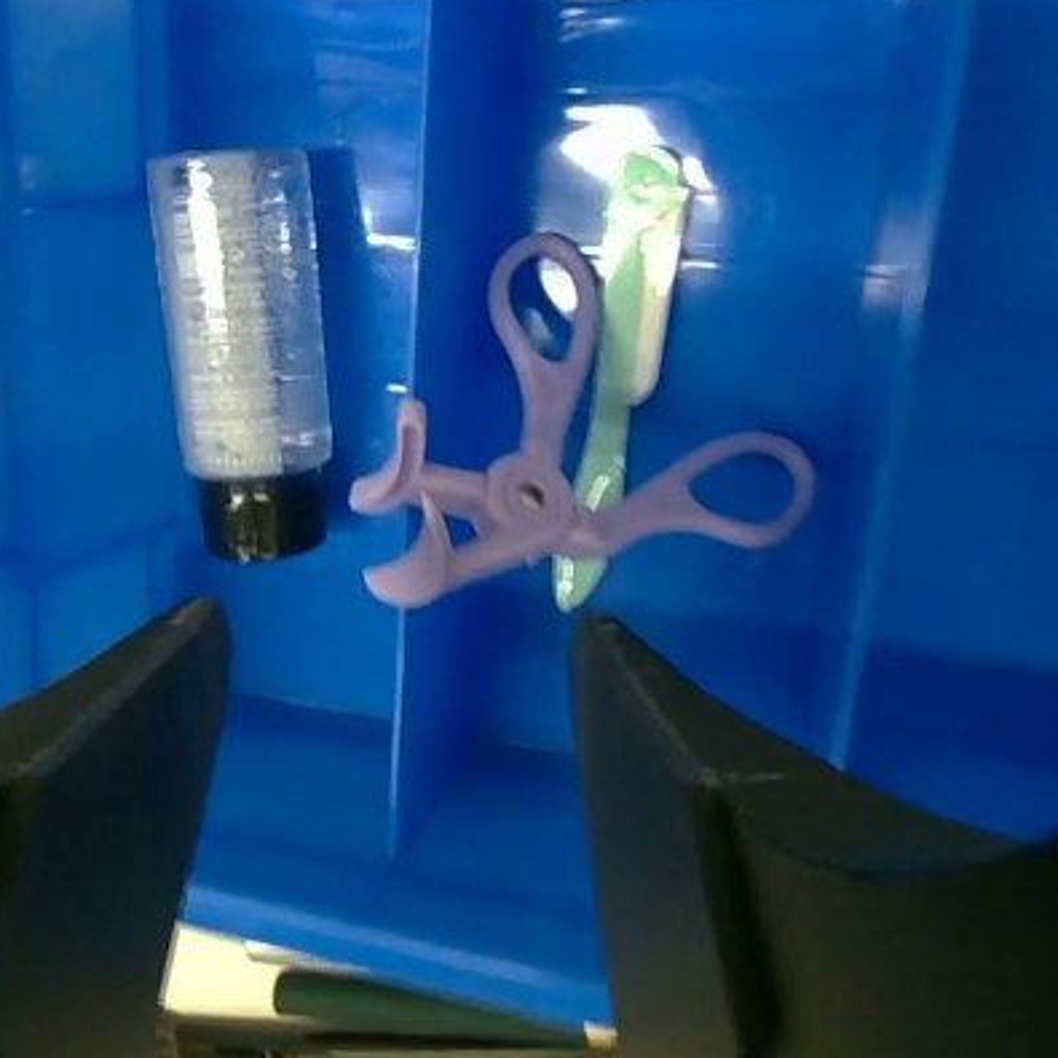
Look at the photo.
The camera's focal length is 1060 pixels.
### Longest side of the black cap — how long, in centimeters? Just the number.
2.7

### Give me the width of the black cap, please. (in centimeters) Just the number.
1.9

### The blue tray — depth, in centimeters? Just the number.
20.1

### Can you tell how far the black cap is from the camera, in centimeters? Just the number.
23.9

